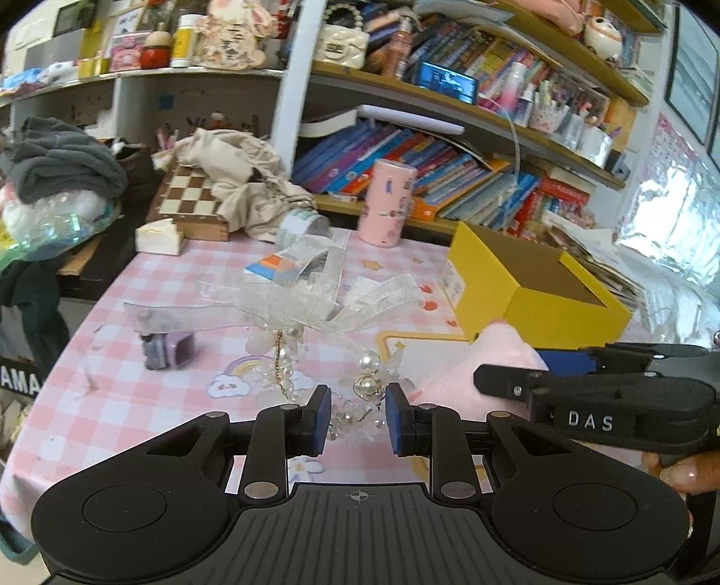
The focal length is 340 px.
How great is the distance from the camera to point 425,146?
0.72 metres

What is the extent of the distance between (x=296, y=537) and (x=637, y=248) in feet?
6.22

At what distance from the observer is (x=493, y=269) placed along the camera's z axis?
41.2 centimetres

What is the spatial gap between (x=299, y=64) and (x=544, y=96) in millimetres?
593

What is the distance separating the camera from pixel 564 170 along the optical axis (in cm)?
78.4

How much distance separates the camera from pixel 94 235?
41.5 cm

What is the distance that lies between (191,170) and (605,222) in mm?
1123

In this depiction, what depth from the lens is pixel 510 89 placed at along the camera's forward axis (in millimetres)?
615

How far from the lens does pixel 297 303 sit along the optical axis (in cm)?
15.9

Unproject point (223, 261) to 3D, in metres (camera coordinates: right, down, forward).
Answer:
(-0.215, -0.078, 0.491)

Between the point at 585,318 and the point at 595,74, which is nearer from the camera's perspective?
the point at 585,318

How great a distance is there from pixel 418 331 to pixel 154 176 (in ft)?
1.77

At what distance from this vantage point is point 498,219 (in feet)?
2.81

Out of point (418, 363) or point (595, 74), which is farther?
point (595, 74)

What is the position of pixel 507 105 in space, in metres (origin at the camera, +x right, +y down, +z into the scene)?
(0.347, -0.490, 0.635)

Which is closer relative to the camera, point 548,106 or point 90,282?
point 90,282

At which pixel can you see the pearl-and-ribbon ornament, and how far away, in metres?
[311,311], 0.160 metres

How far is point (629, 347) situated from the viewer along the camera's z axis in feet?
0.56
